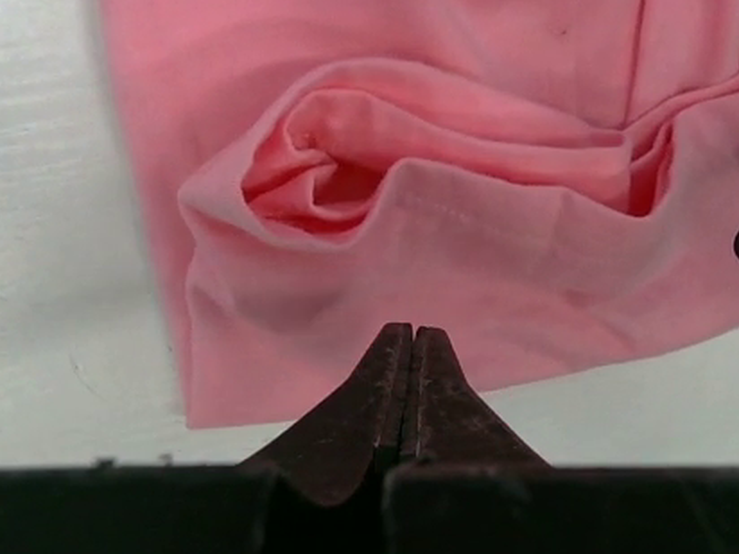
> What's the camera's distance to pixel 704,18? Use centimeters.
18.5 cm from the camera.
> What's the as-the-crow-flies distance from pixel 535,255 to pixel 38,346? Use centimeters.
Looks like 12.8 cm.
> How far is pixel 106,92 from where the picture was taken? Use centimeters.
15.9 cm or so.
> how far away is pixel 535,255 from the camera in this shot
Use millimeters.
It's roughly 191 mm from the lens.
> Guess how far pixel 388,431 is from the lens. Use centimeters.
8.9 cm or so.
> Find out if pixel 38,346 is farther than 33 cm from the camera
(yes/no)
No.
